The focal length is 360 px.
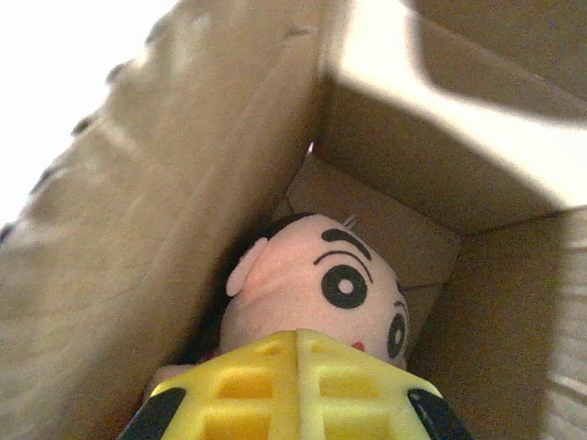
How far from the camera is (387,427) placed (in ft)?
0.198

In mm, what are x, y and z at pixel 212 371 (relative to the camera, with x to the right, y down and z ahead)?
(-16, 30, 70)

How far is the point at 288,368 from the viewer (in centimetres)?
7.2

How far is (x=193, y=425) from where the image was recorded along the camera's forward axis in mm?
56

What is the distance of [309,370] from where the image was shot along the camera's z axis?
0.231 feet

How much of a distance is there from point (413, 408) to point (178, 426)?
0.123ft

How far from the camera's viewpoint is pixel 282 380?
68 mm

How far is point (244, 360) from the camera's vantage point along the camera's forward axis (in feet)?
0.245

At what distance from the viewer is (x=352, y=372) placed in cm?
7.2

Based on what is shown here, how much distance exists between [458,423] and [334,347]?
3.0 centimetres

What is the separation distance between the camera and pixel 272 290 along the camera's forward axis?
158mm

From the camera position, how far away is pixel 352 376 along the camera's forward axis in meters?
0.072

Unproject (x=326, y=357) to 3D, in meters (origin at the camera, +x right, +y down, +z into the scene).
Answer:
(0.007, 0.029, 0.076)

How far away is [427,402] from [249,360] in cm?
3.5

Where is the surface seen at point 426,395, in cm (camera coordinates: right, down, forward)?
(2.4, 3.1, 6.3)
